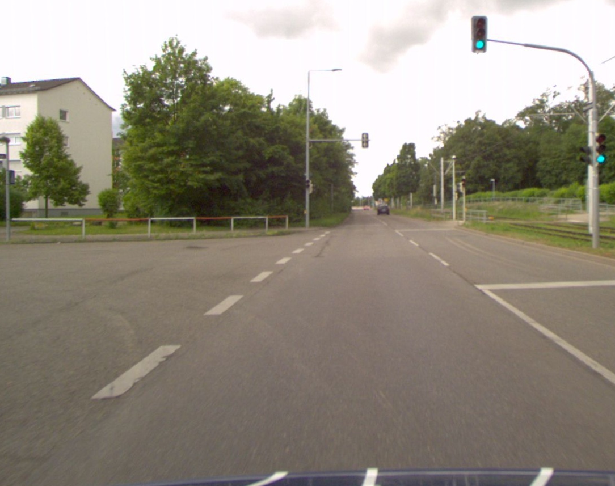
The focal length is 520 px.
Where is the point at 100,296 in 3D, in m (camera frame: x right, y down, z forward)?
(-3.78, 0.97, 10.37)

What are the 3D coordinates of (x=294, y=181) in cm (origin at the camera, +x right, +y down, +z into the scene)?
(-67, -432, 3636)

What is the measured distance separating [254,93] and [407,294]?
30945 mm

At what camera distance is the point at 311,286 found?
417 inches

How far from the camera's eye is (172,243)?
23.2m

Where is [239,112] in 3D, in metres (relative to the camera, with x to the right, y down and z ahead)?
(-4.19, -8.51, 33.85)

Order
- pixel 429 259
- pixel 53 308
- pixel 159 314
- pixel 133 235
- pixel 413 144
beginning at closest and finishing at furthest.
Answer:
pixel 159 314 < pixel 53 308 < pixel 429 259 < pixel 133 235 < pixel 413 144

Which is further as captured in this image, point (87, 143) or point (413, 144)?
point (413, 144)

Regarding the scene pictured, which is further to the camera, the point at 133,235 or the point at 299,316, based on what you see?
the point at 133,235

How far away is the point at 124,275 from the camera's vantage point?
1309 cm

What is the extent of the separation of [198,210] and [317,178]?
8.38 m

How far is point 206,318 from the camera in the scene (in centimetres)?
800

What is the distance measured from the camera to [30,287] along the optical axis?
1163 cm

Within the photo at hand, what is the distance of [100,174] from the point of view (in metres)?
63.4

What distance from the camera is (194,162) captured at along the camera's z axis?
2945 cm

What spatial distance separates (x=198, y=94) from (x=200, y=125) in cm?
425

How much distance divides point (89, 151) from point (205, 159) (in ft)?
122

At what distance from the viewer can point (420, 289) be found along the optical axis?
31.4 feet

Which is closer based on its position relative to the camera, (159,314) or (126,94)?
(159,314)

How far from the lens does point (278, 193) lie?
40.9 meters

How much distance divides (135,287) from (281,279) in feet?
9.79

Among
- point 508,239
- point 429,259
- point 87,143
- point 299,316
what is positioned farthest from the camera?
point 87,143

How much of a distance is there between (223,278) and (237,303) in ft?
9.75
